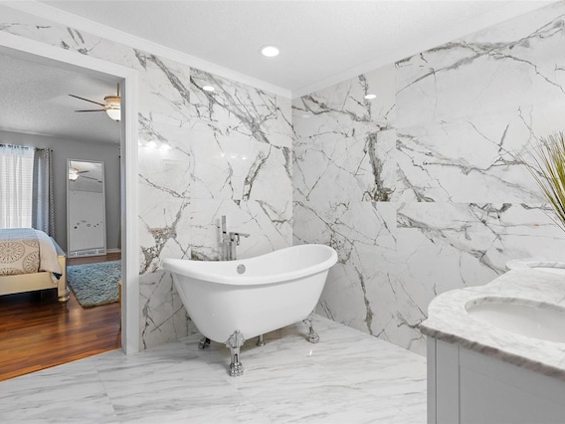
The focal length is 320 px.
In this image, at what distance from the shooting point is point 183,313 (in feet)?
8.59

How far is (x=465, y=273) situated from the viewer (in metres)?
2.17

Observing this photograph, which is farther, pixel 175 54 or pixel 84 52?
pixel 175 54

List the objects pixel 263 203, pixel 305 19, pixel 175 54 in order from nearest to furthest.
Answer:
1. pixel 305 19
2. pixel 175 54
3. pixel 263 203

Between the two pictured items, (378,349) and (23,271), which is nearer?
(378,349)

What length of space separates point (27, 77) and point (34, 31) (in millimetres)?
1807

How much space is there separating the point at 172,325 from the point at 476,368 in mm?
2359

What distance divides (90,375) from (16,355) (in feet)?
2.39

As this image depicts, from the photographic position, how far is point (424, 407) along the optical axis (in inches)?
68.0

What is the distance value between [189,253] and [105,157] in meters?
5.38

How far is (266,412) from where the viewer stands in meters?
1.68

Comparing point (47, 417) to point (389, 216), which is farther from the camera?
point (389, 216)

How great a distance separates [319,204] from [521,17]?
194cm

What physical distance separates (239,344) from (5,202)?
5.80 m

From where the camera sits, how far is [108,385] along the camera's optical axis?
6.25 feet

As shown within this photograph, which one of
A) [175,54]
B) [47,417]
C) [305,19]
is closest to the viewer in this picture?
[47,417]

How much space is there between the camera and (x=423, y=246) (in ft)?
7.79

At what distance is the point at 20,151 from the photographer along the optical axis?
5.62 m

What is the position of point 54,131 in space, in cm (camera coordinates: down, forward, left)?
(-148, 571, 422)

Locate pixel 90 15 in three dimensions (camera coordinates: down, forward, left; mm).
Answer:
(-1282, 2027, 1257)

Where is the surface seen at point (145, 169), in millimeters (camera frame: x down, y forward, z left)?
(-322, 2379, 1044)

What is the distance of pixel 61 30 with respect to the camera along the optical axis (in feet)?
6.56

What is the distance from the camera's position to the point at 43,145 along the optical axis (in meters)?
5.92
